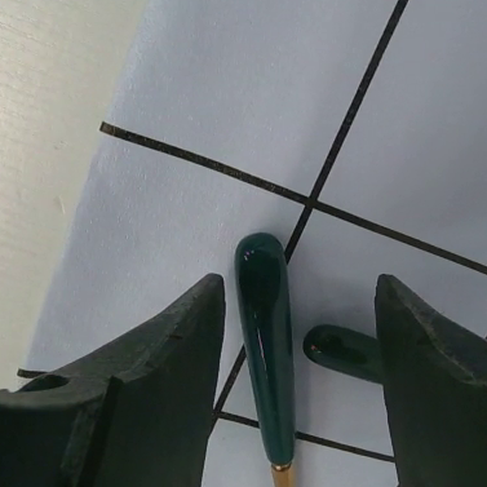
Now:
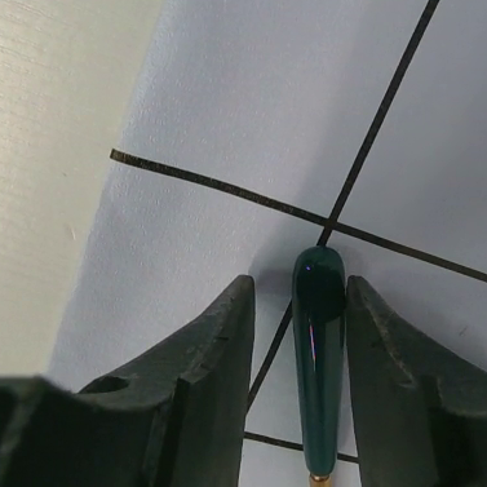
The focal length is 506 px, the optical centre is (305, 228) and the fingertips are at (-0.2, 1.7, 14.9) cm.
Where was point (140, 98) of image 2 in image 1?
[129, 74]
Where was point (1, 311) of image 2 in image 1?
out of view
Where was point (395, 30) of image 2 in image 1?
[373, 15]
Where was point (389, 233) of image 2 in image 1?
[367, 213]
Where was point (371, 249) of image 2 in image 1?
[349, 229]
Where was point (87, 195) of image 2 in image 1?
[76, 167]
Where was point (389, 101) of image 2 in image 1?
[366, 84]
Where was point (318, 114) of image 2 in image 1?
[299, 95]
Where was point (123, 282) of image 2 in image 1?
[109, 255]
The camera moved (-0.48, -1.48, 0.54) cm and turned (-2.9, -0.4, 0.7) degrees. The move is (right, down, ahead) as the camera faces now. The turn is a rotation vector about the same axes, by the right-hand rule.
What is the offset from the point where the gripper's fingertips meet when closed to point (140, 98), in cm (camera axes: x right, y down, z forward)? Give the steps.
In image 1: (129, 74)
Lens distortion: small
Corrected for the turn = (129, 74) rotated by (2.9, 0.4, -0.7) degrees = (128, 48)
Shift in y = 48 - 98 = -50 px
Pixels from centre = 48 - 228 = -180 px
Depth = (focal length * move down - pixels from centre * move ahead) / shift = (506 * (-1.48) - (-180) * 0.54) / (-50) = (-748.88 - (-97.2)) / (-50) = -651.68 / (-50) = 13.0 cm
Right of the camera = (x - centre x) * depth / focal length = (140 - 305) * 13.0 / 506 = -4.2 cm
Down from the camera = (y - centre y) * depth / focal length = (98 - 228) * 13.0 / 506 = -3.3 cm
Offset = (right, down, depth) - fingertips = (-4.2, -3.3, 13.0) - (-0.2, 1.7, 14.9) = (-4.0, -5.0, -1.9) cm
Would the fingertips close on that exact spot? no
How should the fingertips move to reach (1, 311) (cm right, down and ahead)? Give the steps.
In image 1: out of view, so can't triangulate
Depth by eye: about 14.8 cm
Right of the camera = (x - centre x) * depth / focal length = (1 - 305) * 14.8 / 506 = -8.9 cm
Down from the camera = (y - centre y) * depth / focal length = (311 - 228) * 14.8 / 506 = 2.4 cm
Offset = (right, down, depth) - fingertips = (-8.9, 2.4, 14.8) - (-0.2, 1.7, 14.9) = (-8.7, 0.7, -0.1) cm
Would the fingertips close on that exact spot? no
